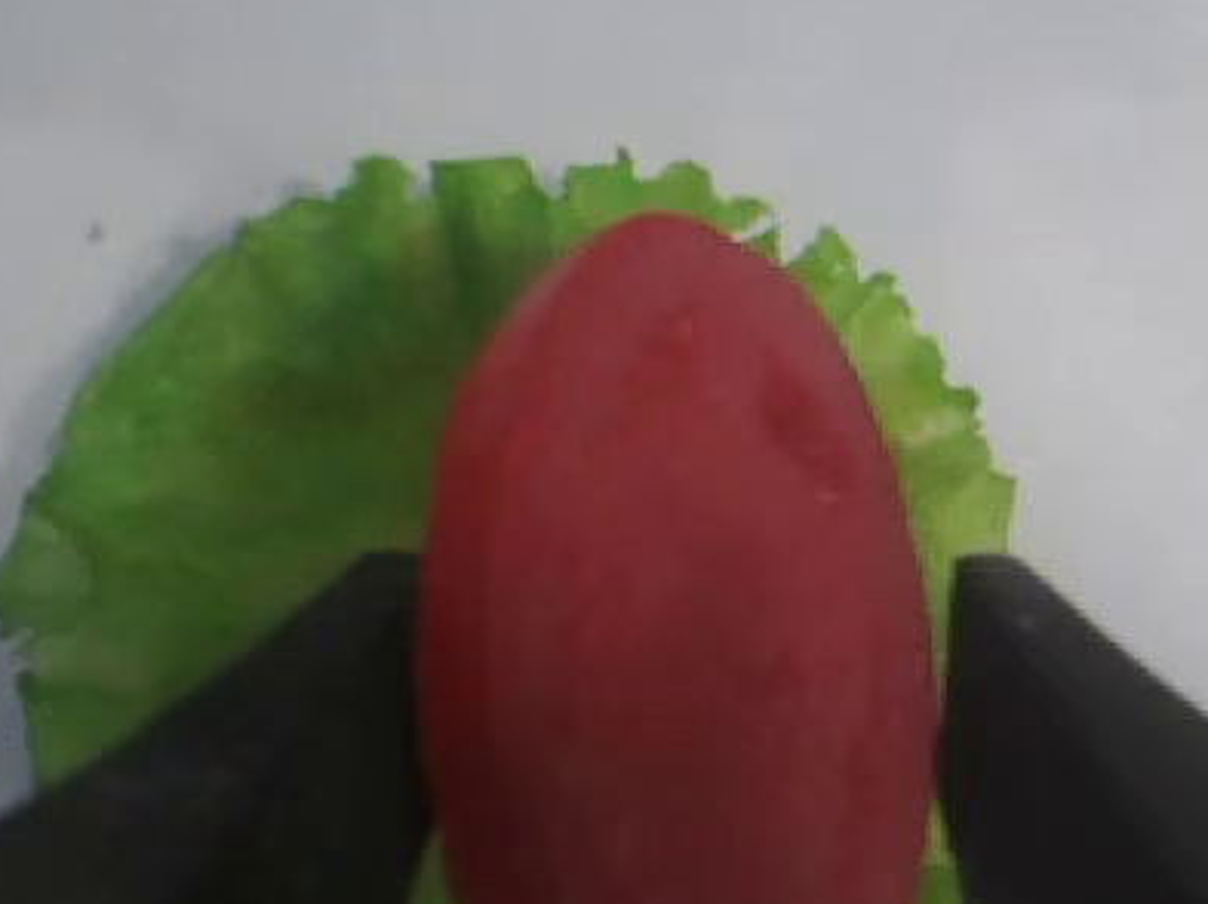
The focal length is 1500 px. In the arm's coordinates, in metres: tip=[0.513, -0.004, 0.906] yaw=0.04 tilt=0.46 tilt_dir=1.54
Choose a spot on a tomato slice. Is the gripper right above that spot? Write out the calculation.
Tomato slice: at (677, 653)
Where the gripper would land: (694, 667)
Offset right in the picture ~ -0.001 m
Offset up in the picture ~ 0.002 m
Picture right, in the arm's axes = (cos(yaw), sin(yaw)) = (cos(0.04), sin(0.04)) = (0.999, 0.040)
Picture up, in the arm's axes = (-sin(yaw), cos(yaw)) = (-0.040, 0.999)
Move = offset right * picture right + offset up * picture up = -0.001 * (0.999, 0.040) + 0.002 * (-0.040, 0.999) = (-0.001, 0.002) m
Target = tip + move = (0.513, -0.004) + (-0.001, 0.002) = (0.512, -0.002) m
Length of the move = sqrt((-0.001)**2 + 0.002**2) = 0.002 m
Lined up (within 0.02 m)? 0.002 < 0.02, so yes
